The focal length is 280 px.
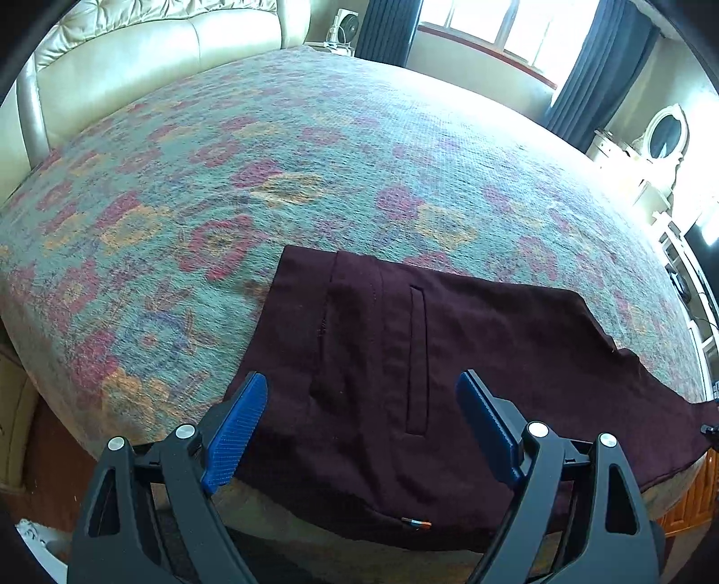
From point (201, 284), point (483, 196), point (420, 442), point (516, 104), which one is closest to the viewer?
point (420, 442)

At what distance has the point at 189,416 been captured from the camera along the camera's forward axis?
5.57 inches

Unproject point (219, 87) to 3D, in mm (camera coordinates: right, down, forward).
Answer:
(-364, -560, 489)

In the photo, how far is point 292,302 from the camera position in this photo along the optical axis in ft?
0.581

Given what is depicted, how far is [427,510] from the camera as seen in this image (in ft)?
0.361

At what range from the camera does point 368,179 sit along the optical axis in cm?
31.0

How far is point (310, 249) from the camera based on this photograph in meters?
0.210

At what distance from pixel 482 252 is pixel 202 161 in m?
0.368

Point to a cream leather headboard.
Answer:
(134, 59)

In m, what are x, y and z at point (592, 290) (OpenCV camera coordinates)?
(0.336, -0.016, 0.294)

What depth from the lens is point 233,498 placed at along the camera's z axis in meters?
0.122

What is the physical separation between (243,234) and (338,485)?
0.212 metres

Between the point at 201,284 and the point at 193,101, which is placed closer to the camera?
the point at 201,284

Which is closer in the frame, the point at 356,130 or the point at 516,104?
the point at 356,130

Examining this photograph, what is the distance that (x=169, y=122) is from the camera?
1.154 ft

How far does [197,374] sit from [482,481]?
0.190 metres

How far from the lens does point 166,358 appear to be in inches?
6.20

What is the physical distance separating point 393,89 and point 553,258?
67.3 cm
